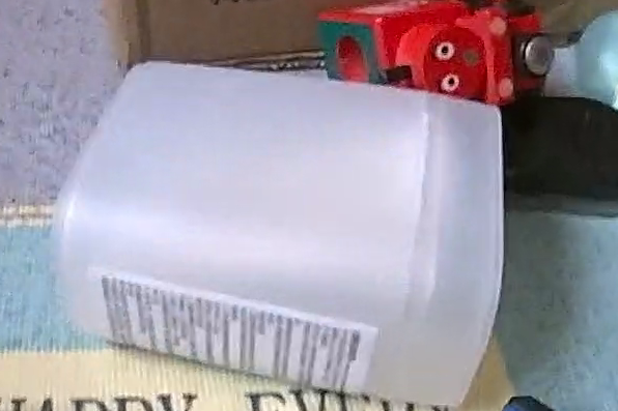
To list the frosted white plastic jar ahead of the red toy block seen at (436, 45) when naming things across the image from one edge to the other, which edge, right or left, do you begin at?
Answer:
left
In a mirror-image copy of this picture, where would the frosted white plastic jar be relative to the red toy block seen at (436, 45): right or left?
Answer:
right
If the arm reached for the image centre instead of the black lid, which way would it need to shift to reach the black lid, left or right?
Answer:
right
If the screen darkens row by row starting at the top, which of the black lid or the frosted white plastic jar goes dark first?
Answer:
the black lid
